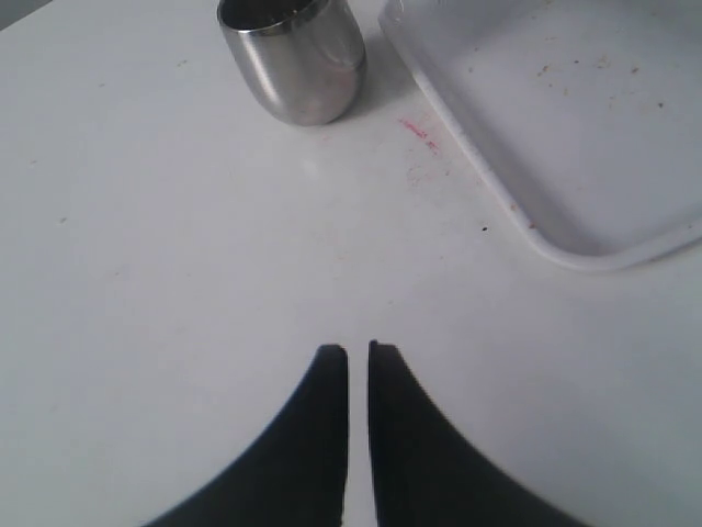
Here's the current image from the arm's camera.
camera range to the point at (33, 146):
562 millimetres
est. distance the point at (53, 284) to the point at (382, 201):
266 millimetres
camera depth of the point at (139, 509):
289 millimetres
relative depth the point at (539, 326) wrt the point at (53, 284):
-130 millimetres
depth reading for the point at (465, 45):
468 millimetres
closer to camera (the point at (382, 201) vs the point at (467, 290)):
the point at (467, 290)
